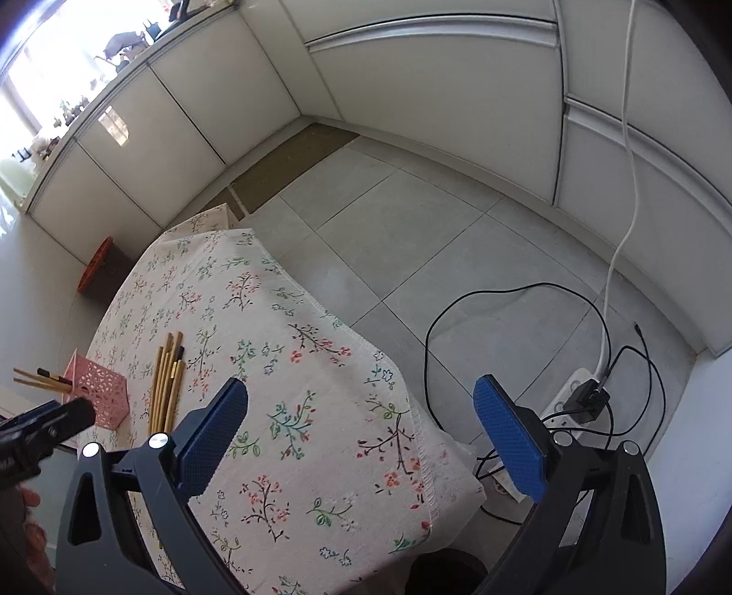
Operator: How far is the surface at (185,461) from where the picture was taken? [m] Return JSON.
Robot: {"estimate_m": 0.057}
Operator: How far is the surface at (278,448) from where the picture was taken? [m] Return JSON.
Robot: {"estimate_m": 0.186}
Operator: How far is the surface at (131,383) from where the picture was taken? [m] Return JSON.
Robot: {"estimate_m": 0.300}
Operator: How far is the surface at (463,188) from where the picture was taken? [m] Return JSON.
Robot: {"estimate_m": 0.598}
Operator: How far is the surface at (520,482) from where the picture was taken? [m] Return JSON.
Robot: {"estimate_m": 0.062}
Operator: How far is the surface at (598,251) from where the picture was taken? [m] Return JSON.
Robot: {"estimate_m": 0.385}
